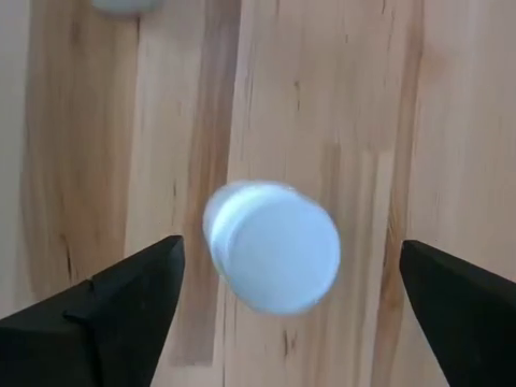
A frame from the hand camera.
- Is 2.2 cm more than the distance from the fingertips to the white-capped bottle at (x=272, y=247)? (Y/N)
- Y
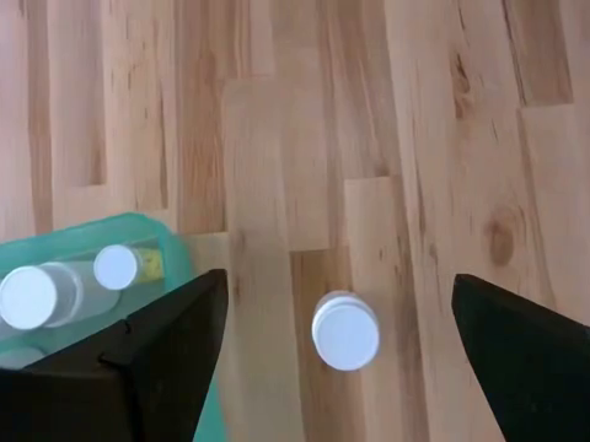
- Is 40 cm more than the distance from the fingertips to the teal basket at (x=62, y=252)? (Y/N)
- Y
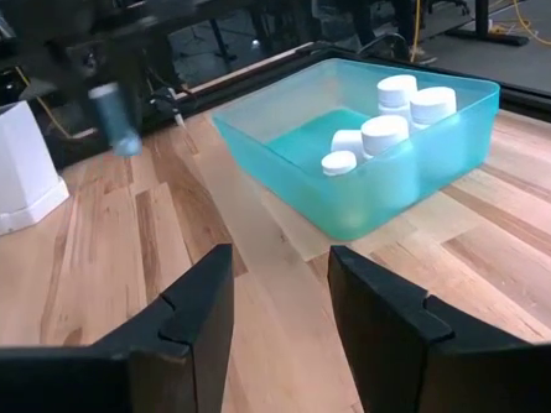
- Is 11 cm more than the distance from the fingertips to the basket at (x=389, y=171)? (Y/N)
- N
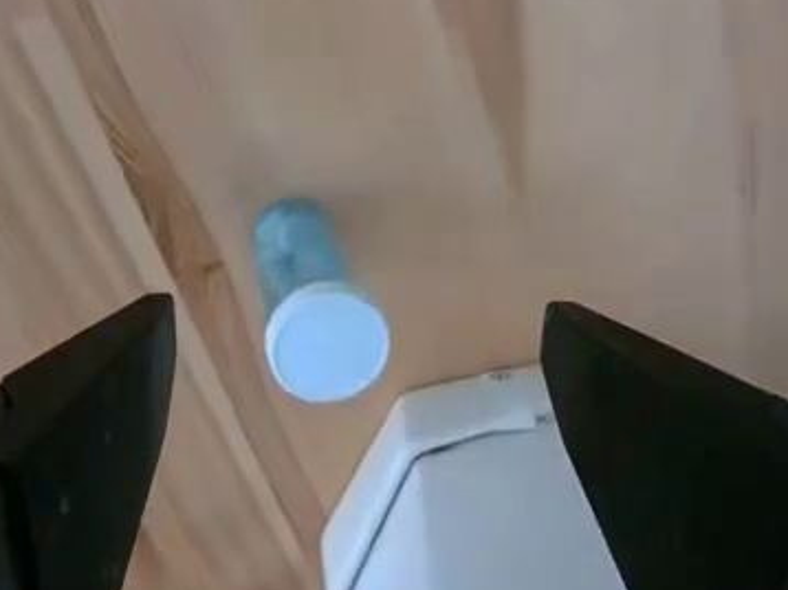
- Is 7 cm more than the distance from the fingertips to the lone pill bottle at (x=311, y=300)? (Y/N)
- Y
